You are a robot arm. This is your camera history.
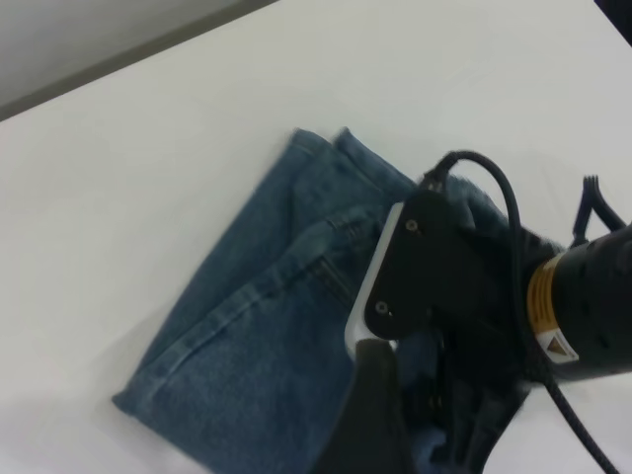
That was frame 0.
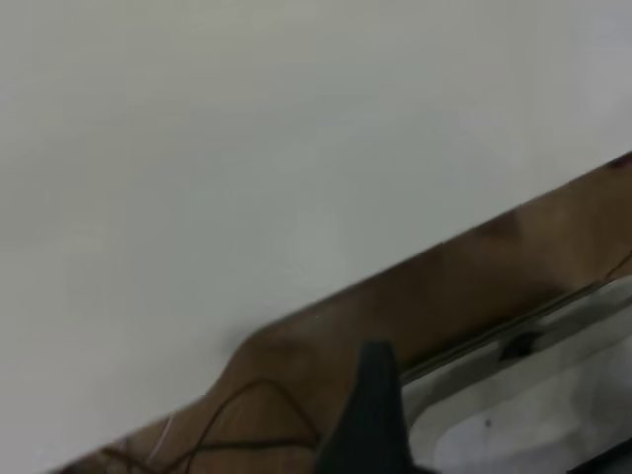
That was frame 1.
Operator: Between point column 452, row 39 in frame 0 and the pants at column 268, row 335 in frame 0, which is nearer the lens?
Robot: Looks like the pants at column 268, row 335 in frame 0.
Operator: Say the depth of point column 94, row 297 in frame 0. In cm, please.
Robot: It's 34.9 cm away.
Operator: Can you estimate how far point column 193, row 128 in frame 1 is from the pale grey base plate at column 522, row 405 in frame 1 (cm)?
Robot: About 66.6 cm.
